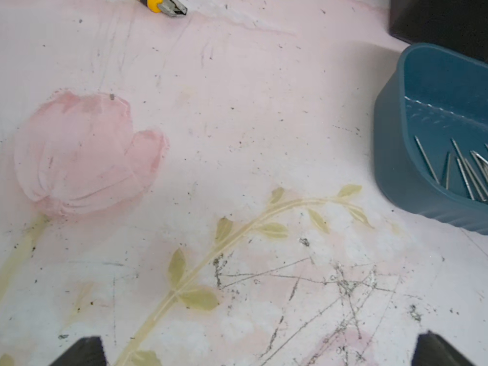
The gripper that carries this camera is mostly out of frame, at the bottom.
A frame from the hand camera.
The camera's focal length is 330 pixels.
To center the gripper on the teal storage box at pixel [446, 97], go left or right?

right

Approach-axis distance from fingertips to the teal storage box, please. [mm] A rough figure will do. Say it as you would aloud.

three hundred eight millimetres

